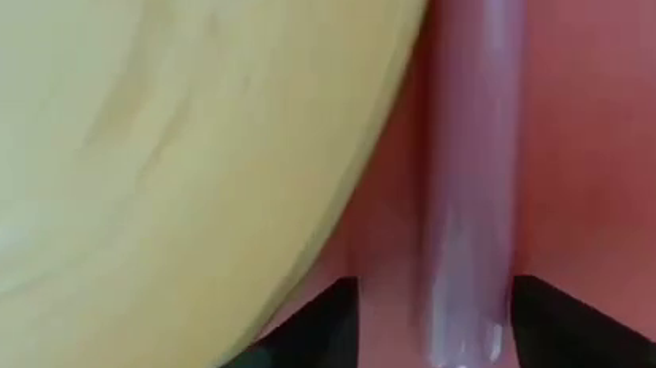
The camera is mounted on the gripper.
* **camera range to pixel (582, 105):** 9.3 centimetres
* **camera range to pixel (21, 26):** 9.7 centimetres
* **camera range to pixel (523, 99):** 9.4 centimetres
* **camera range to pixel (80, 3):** 9.5 centimetres
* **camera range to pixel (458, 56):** 9.2 centimetres
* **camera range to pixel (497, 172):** 9.8 centimetres
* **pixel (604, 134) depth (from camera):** 9.4 centimetres
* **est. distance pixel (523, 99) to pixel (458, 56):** 1.5 centimetres
